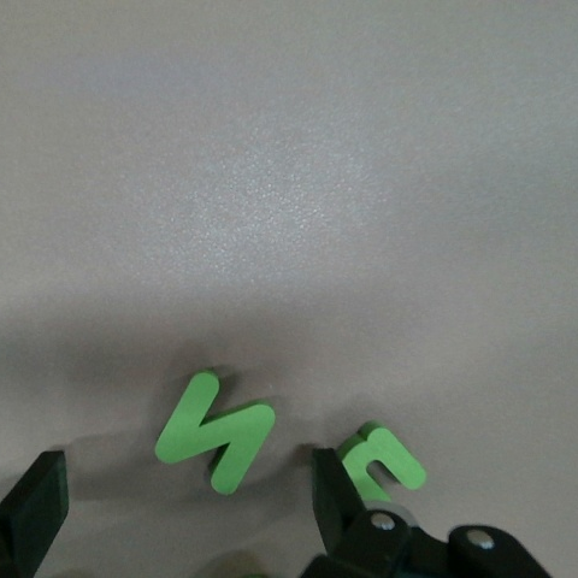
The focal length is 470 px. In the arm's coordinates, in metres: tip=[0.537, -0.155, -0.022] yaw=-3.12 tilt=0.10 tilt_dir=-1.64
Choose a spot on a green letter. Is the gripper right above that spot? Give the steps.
Green letter: pixel (216, 430)
Going straight down, the gripper lands at: (190, 460)
Error right in the picture ≈ 0.009 m
Error up in the picture ≈ 0.017 m
Picture right, in the arm's axes = (cos(yaw), sin(yaw)) = (cos(-3.12), sin(-3.12)) = (-1.000, -0.022)
Picture up, in the arm's axes = (-sin(yaw), cos(yaw)) = (0.022, -1.000)
Move = error right × picture right + error up × picture up = 0.009 × (-1.000, -0.022) + 0.017 × (0.022, -1.000) = (-0.009, -0.017) m
Goal = tip + move = (0.537, -0.155) + (-0.009, -0.017) = (0.528, -0.172) m
Distance to move = √((-0.009)² + (-0.017)²) = 0.019 m
Lined up (within 0.02 m)? 0.019 < 0.02, so yes
